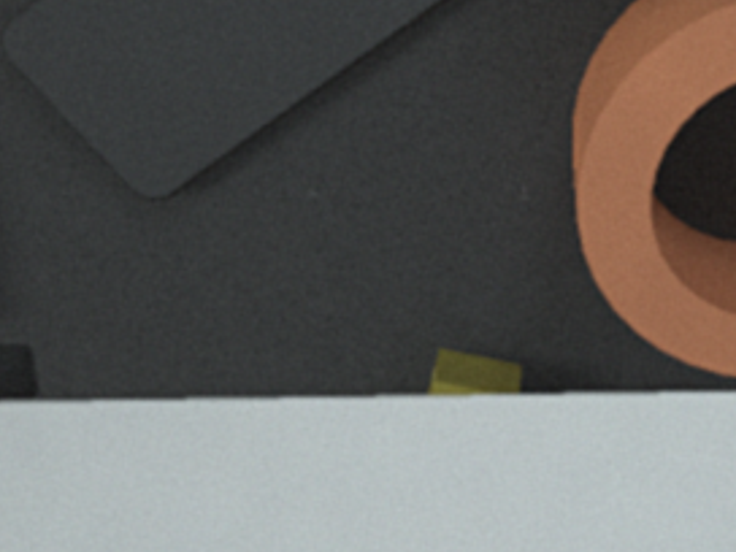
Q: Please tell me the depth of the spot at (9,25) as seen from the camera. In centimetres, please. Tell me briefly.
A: About 33.6 centimeters from the camera.
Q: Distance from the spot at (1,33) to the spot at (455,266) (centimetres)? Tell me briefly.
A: It's about 15.3 centimeters.
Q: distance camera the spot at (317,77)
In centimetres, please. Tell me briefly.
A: Roughly 32.9 centimeters from the viewpoint.
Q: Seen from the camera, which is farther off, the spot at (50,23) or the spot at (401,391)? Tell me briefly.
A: It would be the spot at (401,391).
